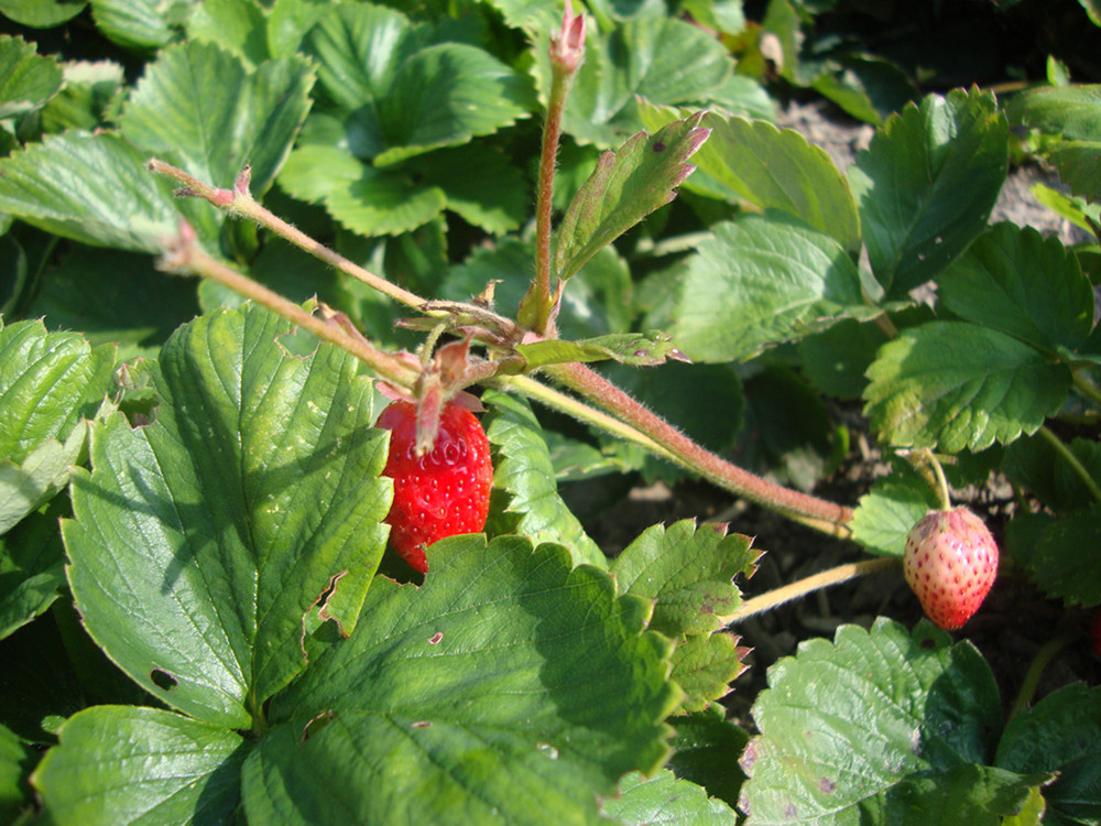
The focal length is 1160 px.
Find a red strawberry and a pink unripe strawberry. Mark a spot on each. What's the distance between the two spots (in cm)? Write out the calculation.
Red strawberry: at (435, 480), depth ≈ 20.1 cm
Pink unripe strawberry: at (950, 565), depth ≈ 22.7 cm
Difference across the image ≈ 10.0 cm
Depth difference = 22.7 - 20.1 = 2.6 cm
Total distance = √(difference across the image² + depth difference²) = √(10.0² + 2.6²) = 10.3 cm
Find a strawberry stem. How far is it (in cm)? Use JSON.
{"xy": [809, 587], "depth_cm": 24.3}
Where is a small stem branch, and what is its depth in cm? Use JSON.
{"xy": [704, 457], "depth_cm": 23.5}
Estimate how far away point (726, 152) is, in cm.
25.0
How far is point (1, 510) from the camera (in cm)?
19.6
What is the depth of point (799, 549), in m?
0.30
